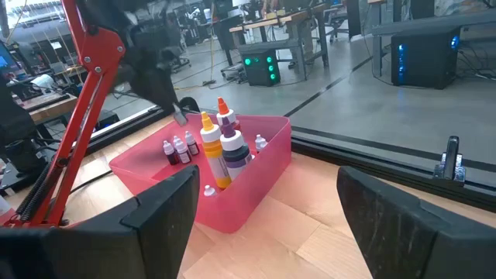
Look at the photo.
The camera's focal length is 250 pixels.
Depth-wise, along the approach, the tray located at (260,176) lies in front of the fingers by 18.6 cm.
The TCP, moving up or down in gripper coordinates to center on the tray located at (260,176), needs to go 9.9 cm down.
